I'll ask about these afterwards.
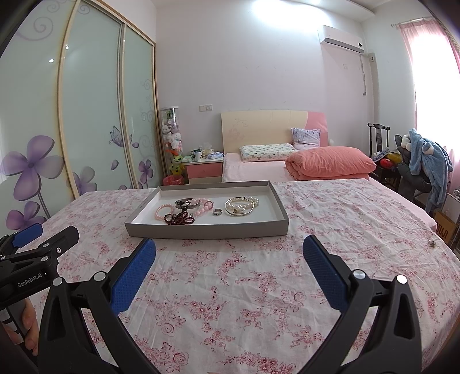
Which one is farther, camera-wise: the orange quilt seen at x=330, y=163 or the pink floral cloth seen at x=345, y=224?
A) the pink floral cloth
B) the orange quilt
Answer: B
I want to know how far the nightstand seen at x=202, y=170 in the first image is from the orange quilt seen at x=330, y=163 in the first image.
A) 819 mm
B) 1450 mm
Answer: B
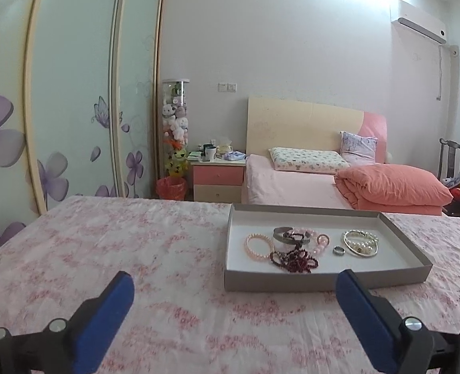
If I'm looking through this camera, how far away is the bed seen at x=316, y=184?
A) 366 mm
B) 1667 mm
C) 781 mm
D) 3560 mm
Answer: B
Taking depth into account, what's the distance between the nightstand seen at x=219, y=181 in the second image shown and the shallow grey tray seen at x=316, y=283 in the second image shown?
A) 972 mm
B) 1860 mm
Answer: B
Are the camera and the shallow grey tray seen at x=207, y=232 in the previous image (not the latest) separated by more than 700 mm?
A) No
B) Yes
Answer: A
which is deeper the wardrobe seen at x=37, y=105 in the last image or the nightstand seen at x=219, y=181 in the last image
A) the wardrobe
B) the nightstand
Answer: B
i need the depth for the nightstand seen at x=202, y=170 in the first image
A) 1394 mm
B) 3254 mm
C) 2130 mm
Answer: C
